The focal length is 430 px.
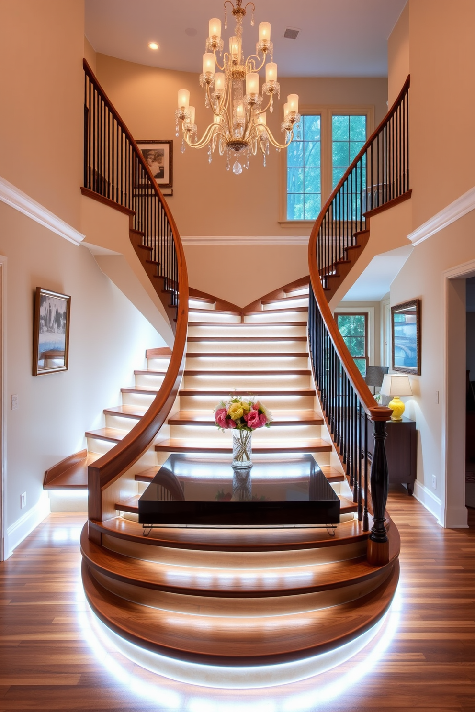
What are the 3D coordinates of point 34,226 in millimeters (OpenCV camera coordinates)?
(-1717, -1098, 3623)

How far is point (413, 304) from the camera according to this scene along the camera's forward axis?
4.71 metres

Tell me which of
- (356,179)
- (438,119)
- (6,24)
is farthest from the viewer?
(356,179)

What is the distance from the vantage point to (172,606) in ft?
8.00

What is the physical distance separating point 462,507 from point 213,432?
7.80 ft

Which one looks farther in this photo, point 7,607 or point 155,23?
point 155,23

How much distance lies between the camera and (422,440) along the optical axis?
457 cm

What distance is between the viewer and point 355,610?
2.44 metres

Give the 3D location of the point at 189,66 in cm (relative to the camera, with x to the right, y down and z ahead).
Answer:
(-76, -456, 675)

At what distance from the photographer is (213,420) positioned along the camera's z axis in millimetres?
3758

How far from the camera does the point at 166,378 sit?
3.79m

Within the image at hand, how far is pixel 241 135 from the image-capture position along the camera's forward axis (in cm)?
438

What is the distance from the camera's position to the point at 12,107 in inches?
127

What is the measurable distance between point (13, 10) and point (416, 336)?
457 cm

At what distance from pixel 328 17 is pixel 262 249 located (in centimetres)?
312

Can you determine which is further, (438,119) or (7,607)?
(438,119)

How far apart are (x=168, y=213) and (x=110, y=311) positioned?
1.43m

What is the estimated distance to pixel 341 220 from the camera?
5.57 m

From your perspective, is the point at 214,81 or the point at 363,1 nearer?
the point at 214,81

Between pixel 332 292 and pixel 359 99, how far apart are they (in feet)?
12.5

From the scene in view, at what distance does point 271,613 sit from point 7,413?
2.36m

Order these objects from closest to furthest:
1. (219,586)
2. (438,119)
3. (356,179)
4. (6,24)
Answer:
1. (219,586)
2. (6,24)
3. (438,119)
4. (356,179)

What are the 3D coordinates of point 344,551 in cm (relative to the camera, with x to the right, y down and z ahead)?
(67, 122, 268)
